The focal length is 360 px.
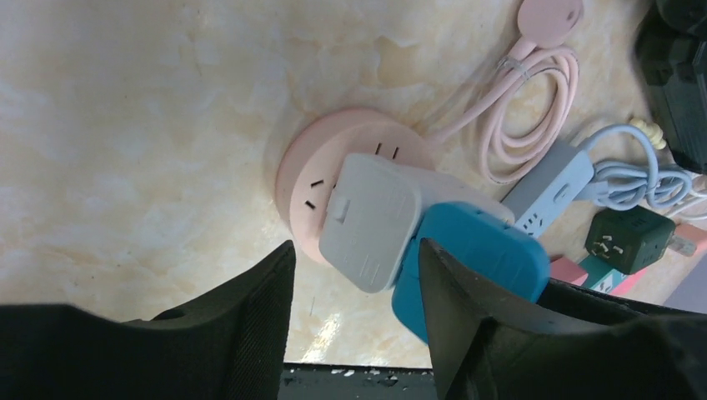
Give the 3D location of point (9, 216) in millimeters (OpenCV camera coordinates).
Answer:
(-166, 8, 169)

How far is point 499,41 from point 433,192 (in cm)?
14.3

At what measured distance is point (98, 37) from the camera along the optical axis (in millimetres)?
154

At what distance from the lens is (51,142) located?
16.3 centimetres

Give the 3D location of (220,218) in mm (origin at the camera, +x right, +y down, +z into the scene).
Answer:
(-84, 11, 216)

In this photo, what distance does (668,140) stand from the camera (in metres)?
0.38

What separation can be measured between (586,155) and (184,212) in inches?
12.32

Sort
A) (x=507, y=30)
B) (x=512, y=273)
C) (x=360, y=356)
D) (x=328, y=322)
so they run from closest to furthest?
(x=512, y=273)
(x=507, y=30)
(x=328, y=322)
(x=360, y=356)

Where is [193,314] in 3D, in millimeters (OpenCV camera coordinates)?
(-34, 23, 73)

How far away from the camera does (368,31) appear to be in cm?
20.4

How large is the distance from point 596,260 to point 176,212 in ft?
1.53

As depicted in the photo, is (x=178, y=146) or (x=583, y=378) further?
(x=178, y=146)

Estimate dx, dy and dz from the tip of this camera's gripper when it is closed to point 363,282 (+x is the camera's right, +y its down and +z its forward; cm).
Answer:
(0.2, 2.4, 4.1)

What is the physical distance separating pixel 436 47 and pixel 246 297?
201 millimetres

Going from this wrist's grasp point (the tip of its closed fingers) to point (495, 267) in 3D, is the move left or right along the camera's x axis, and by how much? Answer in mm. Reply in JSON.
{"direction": "right", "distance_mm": 53}

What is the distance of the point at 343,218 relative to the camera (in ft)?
0.66

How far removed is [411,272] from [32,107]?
182 millimetres

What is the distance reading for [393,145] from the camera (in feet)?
0.69

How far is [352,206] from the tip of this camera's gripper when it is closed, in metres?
0.05

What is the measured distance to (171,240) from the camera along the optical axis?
0.686 feet

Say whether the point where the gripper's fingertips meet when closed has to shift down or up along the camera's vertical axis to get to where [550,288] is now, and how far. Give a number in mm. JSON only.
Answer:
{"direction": "down", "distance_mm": 19}

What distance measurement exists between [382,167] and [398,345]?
9.53 inches

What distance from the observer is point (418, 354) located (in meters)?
0.38

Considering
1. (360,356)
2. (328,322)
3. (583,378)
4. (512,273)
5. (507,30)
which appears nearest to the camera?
(583,378)

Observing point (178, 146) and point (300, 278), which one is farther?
point (300, 278)

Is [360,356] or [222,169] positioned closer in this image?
[222,169]

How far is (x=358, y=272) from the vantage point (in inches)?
7.63
